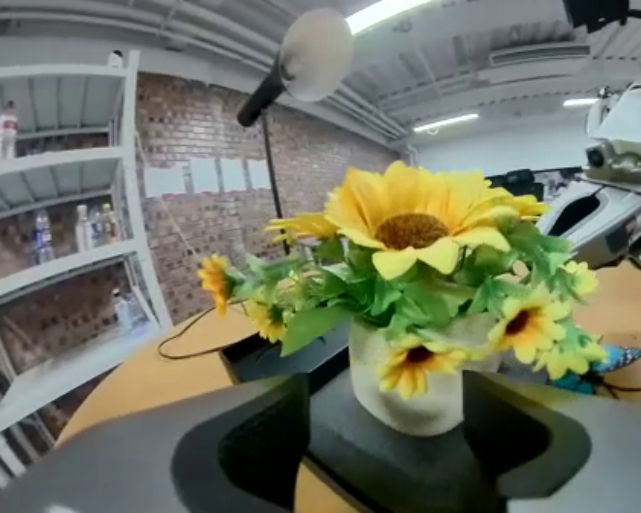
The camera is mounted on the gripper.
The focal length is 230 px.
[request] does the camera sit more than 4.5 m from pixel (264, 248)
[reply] no
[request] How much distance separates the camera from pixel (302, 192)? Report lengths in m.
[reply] 2.851 m
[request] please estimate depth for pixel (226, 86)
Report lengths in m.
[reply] 2.010 m
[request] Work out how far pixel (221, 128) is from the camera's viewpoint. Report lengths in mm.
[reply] 2027 mm
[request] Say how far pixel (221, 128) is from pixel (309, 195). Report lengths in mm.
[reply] 1291 mm
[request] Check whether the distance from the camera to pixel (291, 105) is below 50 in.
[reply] no
